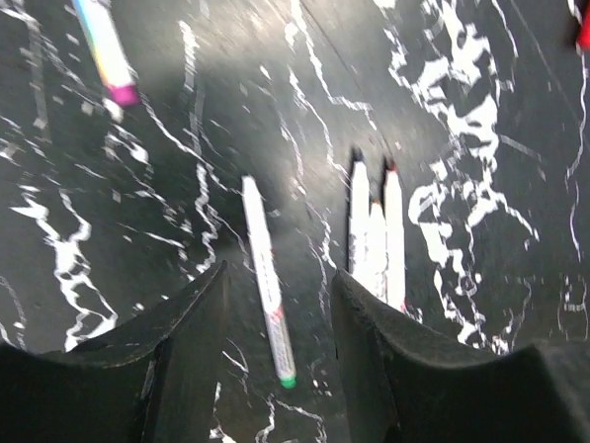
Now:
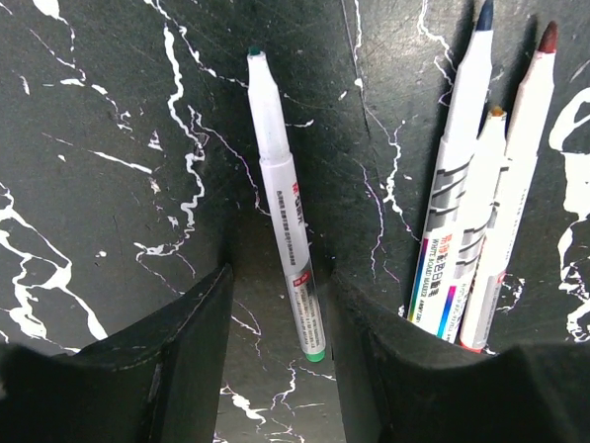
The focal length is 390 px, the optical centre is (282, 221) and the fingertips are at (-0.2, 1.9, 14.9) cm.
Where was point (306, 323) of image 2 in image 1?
[281, 350]
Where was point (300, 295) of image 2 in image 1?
[276, 326]
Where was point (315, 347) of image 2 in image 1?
[289, 373]
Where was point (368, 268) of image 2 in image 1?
[318, 307]
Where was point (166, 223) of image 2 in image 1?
[185, 280]
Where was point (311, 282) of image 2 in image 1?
[283, 318]
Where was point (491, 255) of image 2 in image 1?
[393, 290]
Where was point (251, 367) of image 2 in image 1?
[239, 404]
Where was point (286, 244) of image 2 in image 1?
[266, 289]
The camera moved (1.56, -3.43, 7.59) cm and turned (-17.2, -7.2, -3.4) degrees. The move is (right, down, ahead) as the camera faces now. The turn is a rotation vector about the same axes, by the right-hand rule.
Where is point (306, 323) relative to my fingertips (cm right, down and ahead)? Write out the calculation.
In image 1: (281, 350)
Lens distortion: small
Without the rotation = (281, 350) rotated by (17.2, 7.2, 3.4) degrees = (325, 230)
Shift in y = 230 − 323 = -93 px
Pixels from centre = 230 − 221 = 9 px
Depth = (focal length × move down − pixels from centre × move ahead) / shift = (390 × (-3.43) − 9 × 7.59) / (-93) = (-1337.7 − 68.31) / (-93) = -1406.01 / (-93) = 15.1 cm
Right of the camera = (x − centre x) × depth / focal length = (306 − 282) × 15.1 / 390 = 0.9 cm
Down from the camera = (y − centre y) × depth / focal length = (323 − 221) × 15.1 / 390 = 3.9 cm
From the fingertips = (right, down, depth) − fingertips = (0.9, 3.9, 15.1) − (-0.2, 1.9, 14.9) = (1.1, 2.0, 0.2) cm
Between the fingers? maybe
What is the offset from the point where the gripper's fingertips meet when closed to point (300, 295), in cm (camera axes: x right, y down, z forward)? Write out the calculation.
In image 1: (276, 326)
Lens distortion: small
Without the rotation = (276, 326) rotated by (17.2, 7.2, 3.4) degrees = (322, 208)
Shift in y = 208 − 295 = -87 px
Pixels from centre = 208 − 221 = -13 px
Depth = (focal length × move down − pixels from centre × move ahead) / shift = (390 × (-3.43) − (-13) × 7.59) / (-87) = (-1337.7 − (-98.67)) / (-87) = -1239.03 / (-87) = 14.2 cm
Right of the camera = (x − centre x) × depth / focal length = (300 − 282) × 14.2 / 390 = 0.7 cm
Down from the camera = (y − centre y) × depth / focal length = (295 − 221) × 14.2 / 390 = 2.7 cm
From the fingertips = (right, down, depth) − fingertips = (0.7, 2.7, 14.2) − (-0.2, 1.9, 14.9) = (0.9, 0.8, -0.7) cm
Between the fingers? yes
